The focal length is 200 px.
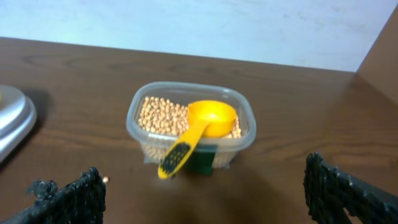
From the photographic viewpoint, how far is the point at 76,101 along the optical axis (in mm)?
357

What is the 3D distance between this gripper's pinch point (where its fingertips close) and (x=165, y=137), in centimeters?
12.7

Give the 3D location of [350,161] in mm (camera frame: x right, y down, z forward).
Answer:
(252, 82, 328)

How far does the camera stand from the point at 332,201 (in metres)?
0.069

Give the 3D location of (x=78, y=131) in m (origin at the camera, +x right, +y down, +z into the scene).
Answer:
(-0.181, 0.030, 0.305)

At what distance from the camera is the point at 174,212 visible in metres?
0.229

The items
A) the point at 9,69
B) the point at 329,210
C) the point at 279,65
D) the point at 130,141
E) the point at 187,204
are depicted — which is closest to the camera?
the point at 329,210

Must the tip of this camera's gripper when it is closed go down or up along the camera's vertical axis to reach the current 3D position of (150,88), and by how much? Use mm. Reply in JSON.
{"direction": "up", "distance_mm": 67}

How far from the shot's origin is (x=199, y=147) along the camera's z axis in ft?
0.716

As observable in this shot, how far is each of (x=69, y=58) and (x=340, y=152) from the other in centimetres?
59.6

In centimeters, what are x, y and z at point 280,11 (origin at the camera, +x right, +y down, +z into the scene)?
(21.0, -24.8, 50.2)

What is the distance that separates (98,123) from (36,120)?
93mm

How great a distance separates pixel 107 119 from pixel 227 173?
211 millimetres

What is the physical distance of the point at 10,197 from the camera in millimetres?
219

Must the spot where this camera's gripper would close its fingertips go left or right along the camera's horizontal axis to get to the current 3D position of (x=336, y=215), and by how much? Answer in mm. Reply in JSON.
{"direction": "right", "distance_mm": 47}

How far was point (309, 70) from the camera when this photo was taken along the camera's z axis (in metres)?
0.598

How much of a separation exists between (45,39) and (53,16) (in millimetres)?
75

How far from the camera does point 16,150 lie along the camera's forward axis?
265 millimetres

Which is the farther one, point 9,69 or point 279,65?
point 279,65

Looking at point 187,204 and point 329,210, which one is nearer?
point 329,210

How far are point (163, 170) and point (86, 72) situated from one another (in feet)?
1.188

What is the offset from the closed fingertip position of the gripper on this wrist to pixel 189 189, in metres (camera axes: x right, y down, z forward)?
(-0.009, 0.063, 0.159)

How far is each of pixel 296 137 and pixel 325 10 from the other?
0.365m

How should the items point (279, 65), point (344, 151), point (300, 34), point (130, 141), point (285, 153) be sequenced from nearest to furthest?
point (130, 141) < point (285, 153) < point (344, 151) < point (300, 34) < point (279, 65)

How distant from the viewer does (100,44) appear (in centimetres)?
54.0

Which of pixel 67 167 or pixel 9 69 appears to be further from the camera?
pixel 9 69

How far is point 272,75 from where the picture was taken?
21.12 inches
